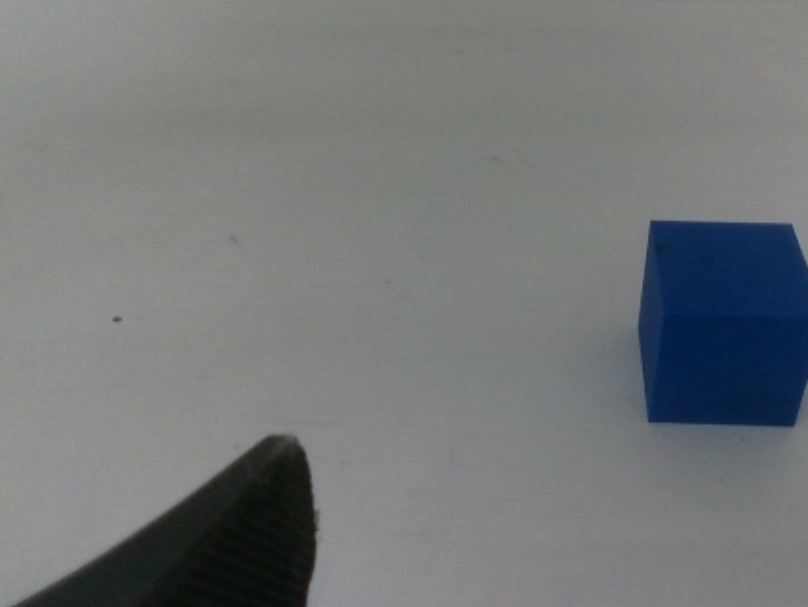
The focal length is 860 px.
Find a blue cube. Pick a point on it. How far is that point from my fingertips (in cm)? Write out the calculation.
Where the fingertips would meet: pixel (579, 492), depth ≈ 11.9 cm
Blue cube: pixel (731, 305), depth ≈ 27.4 cm
Forward = object depth - fingertip depth = 27.4 - 11.9 = 15.5 cm
Right of the fingertips ≈ 5.7 cm
Down from the fingertips ≈ -1.8 cm
Distance = sqrt(forward^2 + right^2 + down^2) = sqrt(15.5^2 + 5.7^2 + (-1.8)^2) = 16.6 cm
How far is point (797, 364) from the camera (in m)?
0.283
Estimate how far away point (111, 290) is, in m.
0.354
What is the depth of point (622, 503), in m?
0.280
